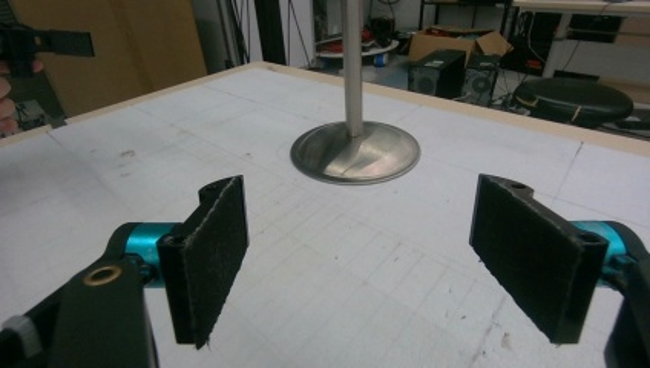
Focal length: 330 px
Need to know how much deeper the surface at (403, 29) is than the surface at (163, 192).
I'd say 3209 mm.
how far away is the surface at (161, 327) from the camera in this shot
Close to 211 mm.
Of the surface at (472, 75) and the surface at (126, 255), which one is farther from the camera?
The surface at (472, 75) sits farther back.
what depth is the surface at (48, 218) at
Approximately 312 mm.
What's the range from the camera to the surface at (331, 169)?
It's about 343 mm away.
